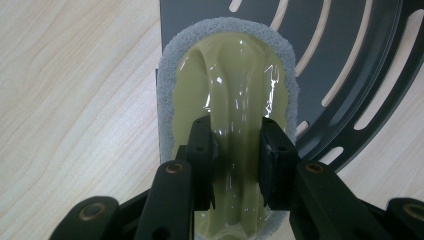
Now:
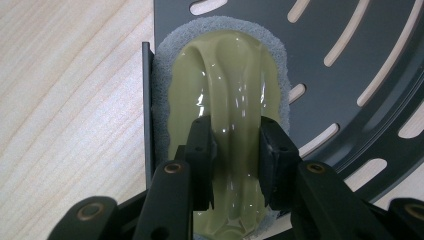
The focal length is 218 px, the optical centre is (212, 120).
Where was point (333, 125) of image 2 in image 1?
[304, 122]
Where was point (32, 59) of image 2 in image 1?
[72, 82]
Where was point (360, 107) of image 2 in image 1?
[325, 107]
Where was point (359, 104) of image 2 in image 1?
[324, 105]
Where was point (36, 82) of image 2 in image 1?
[75, 98]
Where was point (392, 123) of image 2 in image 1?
[351, 119]
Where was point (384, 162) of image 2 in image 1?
[341, 149]
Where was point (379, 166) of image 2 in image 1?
[337, 152]
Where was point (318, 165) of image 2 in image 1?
on the gripper
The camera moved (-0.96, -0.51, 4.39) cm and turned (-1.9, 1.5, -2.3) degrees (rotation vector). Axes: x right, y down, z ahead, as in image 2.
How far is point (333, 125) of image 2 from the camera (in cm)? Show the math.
In image 1: (304, 122)
Lens distortion: small
Without the rotation = (304, 122) rotated by (1.9, -1.5, 2.3) degrees = (297, 118)
Disparity in x = 297 - 333 = -36 px
Pixels from centre = 297 - 212 = 85 px
Depth = (focal length * move right - pixels from centre * move ahead) / disparity = (218 * (-0.96) - 85 * 4.39) / (-36) = (-209.28 - 373.15) / (-36) = -582.43 / (-36) = 16.2 cm
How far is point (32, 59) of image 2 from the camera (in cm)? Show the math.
In image 1: (72, 82)
Lens distortion: small
Without the rotation = (72, 82) rotated by (1.9, -1.5, 2.3) degrees = (65, 68)
Disparity in x = 65 - 32 = 33 px
Pixels from centre = 65 - 212 = -147 px
Depth = (focal length * move right - pixels from centre * move ahead) / disparity = (218 * (-0.96) - (-147) * 4.39) / 33 = (-209.28 - (-645.33)) / 33 = 436.05 / 33 = 13.2 cm
